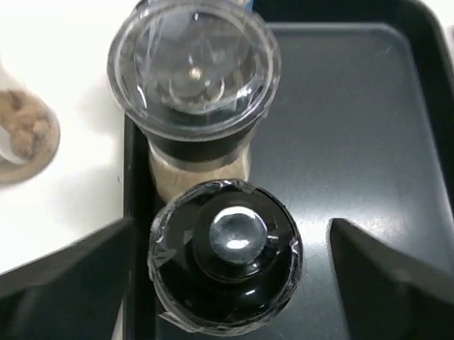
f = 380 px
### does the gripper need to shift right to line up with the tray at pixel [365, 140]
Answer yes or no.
yes

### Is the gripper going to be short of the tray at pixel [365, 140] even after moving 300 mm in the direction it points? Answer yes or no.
no

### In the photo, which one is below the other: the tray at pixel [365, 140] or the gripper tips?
the gripper tips

